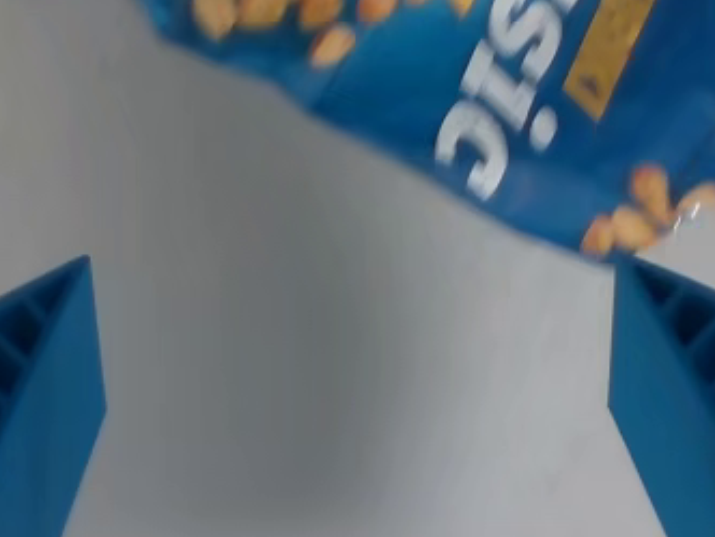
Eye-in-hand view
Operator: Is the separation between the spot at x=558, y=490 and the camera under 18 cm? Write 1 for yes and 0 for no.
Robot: 0
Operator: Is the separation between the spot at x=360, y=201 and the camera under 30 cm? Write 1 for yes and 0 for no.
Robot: 0
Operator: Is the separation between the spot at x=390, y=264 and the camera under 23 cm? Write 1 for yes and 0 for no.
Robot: 0
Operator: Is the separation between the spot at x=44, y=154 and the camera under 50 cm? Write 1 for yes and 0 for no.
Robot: 1
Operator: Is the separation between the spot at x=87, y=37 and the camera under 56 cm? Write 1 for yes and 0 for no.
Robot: 1
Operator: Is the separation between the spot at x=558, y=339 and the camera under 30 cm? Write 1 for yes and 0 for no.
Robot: 0
